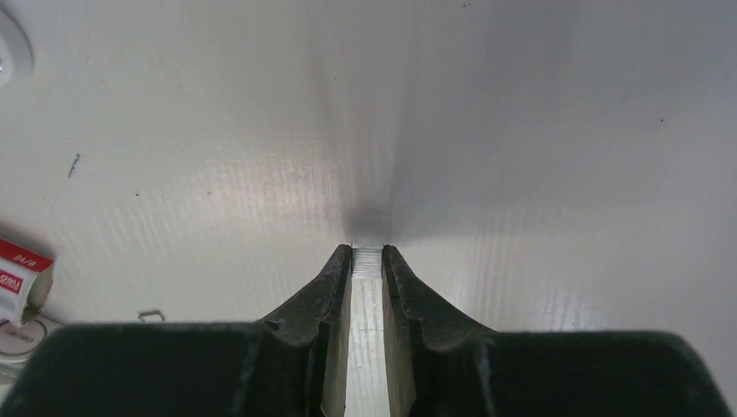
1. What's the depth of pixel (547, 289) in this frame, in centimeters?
Somewhere near 16.1 cm.
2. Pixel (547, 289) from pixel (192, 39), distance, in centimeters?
Approximately 16.6 cm.
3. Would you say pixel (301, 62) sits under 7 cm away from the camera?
no
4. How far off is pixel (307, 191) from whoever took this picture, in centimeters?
It's 14.5 cm away.
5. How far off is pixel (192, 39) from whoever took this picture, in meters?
I'd estimate 0.119 m.
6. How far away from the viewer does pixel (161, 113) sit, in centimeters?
It's 13.3 cm away.
